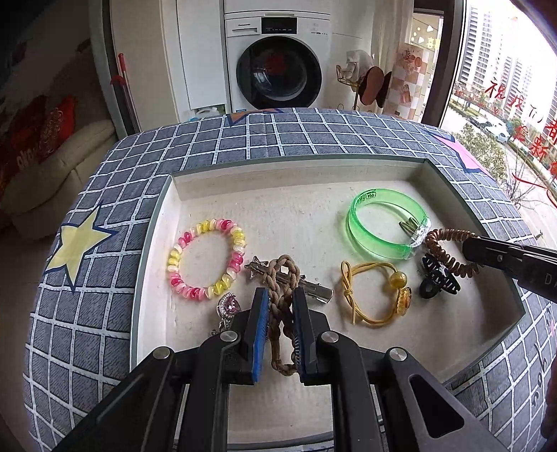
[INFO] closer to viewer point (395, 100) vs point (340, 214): Point (340, 214).
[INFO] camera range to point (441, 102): 79.3 cm.
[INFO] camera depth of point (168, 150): 29.5 cm.
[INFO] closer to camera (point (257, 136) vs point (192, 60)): Point (257, 136).
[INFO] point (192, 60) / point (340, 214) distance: 133.5 cm.
